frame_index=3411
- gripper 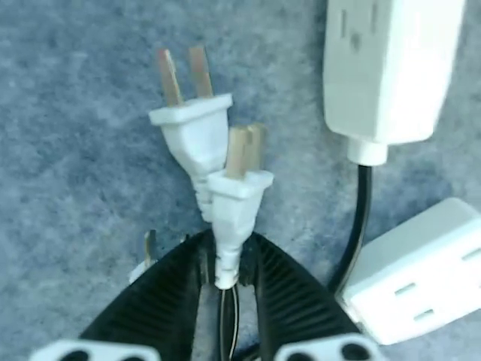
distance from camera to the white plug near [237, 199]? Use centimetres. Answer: 9.4cm
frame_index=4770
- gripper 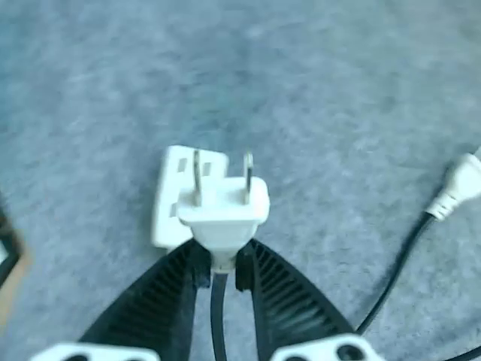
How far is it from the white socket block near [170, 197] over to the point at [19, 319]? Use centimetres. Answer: 9.6cm
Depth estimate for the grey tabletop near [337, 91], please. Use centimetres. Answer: 19.6cm
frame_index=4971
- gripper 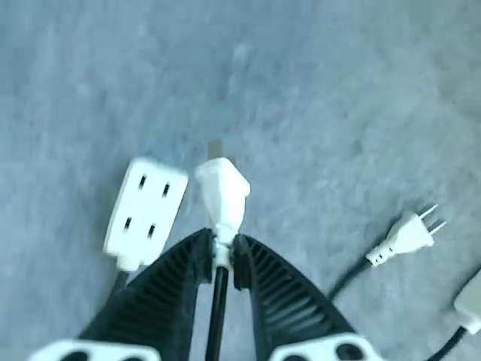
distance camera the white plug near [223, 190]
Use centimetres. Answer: 13.8cm
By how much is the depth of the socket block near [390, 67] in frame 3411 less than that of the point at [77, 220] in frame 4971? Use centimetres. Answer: 9.8cm
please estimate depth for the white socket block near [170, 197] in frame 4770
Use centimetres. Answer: 16.2cm
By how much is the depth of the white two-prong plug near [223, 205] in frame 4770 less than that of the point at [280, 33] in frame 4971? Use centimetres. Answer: 9.3cm
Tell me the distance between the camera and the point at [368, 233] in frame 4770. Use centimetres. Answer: 18.8cm
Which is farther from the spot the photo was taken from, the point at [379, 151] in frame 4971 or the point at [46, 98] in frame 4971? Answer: The point at [379, 151] in frame 4971
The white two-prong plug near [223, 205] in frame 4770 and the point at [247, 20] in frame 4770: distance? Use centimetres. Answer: 13.7cm
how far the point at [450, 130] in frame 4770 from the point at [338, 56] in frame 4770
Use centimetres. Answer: 7.9cm
